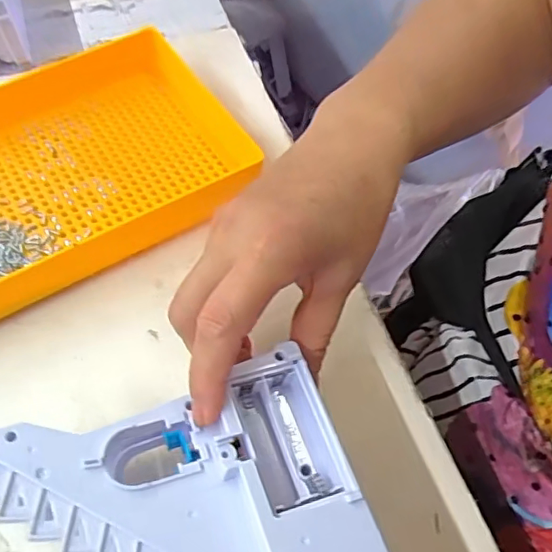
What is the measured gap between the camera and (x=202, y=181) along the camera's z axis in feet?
1.165

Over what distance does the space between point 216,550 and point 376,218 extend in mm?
157

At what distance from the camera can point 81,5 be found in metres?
0.465

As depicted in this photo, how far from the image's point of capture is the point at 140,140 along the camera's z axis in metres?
0.368

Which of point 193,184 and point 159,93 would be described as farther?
point 159,93

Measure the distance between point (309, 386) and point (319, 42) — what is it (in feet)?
2.716

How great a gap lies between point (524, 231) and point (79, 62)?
311mm

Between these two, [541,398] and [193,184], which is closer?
[541,398]

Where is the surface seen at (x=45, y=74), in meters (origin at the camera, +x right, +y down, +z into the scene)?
(-0.156, -0.135, 0.359)

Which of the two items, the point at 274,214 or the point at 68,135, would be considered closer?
the point at 274,214

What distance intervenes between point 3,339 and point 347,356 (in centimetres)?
20.1

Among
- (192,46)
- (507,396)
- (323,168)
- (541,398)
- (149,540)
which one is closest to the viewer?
(149,540)

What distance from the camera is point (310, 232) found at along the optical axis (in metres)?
0.223

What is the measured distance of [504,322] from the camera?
33.7cm

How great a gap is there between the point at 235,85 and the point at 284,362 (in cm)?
26.1

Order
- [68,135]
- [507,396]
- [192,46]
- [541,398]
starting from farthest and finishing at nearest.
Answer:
[192,46], [68,135], [507,396], [541,398]

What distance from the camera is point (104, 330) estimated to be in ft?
0.995

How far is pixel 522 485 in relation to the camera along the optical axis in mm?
299

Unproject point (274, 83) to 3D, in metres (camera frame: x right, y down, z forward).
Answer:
(-0.008, -0.364, 1.071)

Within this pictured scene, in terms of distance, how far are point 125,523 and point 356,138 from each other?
0.194 m

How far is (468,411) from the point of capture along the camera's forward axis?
0.338 metres

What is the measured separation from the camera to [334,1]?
33.79 inches

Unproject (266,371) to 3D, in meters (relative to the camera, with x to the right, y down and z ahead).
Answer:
(-0.005, 0.043, 0.238)
